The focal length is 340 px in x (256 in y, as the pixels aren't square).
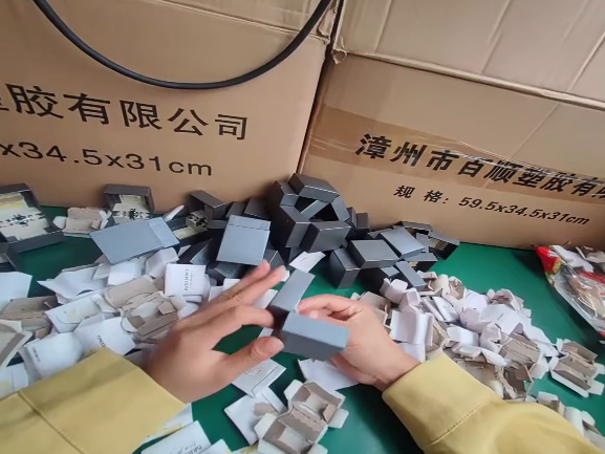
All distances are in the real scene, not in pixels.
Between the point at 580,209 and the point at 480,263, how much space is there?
184 millimetres

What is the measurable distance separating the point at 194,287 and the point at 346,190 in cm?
25.4

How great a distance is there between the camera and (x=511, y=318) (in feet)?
1.27

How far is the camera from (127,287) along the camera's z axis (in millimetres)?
338

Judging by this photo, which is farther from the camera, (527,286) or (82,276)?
(527,286)

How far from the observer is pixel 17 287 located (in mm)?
351

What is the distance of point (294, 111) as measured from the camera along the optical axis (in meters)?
0.37

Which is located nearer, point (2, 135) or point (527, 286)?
point (2, 135)

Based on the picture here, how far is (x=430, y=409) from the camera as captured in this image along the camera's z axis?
0.25 m

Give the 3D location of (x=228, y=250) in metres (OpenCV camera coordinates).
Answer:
(-0.073, 0.032, 0.352)

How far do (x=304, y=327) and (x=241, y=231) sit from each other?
0.523 feet

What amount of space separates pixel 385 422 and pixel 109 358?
0.768 ft

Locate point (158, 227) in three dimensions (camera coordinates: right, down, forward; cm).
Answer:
(-15.3, 0.0, 38.4)

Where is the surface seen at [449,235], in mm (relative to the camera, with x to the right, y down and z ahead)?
(234, 17, 508)

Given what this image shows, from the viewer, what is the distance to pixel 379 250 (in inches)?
16.10

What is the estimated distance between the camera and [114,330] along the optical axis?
0.990 ft

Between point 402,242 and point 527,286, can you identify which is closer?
point 402,242

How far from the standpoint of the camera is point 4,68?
31.3cm

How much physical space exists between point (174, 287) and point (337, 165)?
26.6cm

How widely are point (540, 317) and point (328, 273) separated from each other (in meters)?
0.32

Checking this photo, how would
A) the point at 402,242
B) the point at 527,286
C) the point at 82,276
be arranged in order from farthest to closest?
the point at 527,286 > the point at 402,242 > the point at 82,276

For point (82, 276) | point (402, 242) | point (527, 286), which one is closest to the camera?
point (82, 276)

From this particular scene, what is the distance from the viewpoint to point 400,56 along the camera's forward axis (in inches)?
12.27
